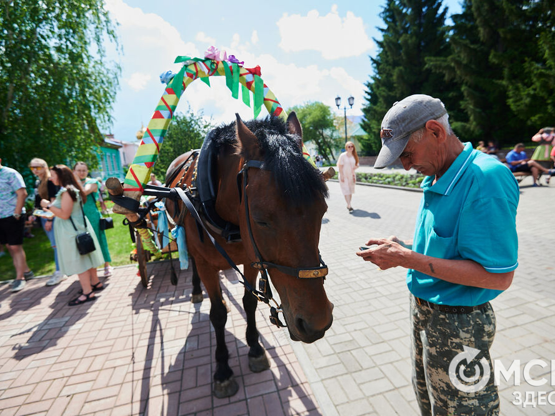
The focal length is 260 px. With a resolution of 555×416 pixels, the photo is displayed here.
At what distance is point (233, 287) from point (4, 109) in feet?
35.2

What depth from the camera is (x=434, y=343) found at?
1543mm

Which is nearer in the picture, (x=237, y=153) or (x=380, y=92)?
(x=237, y=153)

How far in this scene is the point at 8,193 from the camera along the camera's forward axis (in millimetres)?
5134

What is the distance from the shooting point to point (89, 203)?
5.07 meters

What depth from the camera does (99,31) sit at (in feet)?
38.1

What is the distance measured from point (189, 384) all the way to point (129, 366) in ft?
2.88

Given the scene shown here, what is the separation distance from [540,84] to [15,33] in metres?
24.9

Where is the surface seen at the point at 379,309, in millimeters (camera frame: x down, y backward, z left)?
(1463, -3739, -1467)

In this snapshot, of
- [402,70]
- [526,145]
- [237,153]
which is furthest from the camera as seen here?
[402,70]

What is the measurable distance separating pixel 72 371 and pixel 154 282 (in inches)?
87.4

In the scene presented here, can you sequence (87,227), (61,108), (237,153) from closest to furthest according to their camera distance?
(237,153), (87,227), (61,108)

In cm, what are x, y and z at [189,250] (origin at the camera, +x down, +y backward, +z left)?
(49, -297, 104)

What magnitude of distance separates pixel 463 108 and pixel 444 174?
26854mm

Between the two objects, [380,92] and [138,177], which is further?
[380,92]

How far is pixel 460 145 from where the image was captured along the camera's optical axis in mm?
1522

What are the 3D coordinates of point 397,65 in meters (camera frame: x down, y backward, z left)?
(-15.24, -27.82, -12.77)

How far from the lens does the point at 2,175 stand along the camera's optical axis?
5032 mm

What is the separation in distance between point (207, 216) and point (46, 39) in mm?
12623

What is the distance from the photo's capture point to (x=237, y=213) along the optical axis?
2.05m

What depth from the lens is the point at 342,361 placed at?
285 cm

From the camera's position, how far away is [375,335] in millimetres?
3219

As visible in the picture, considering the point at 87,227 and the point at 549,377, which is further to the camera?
the point at 87,227
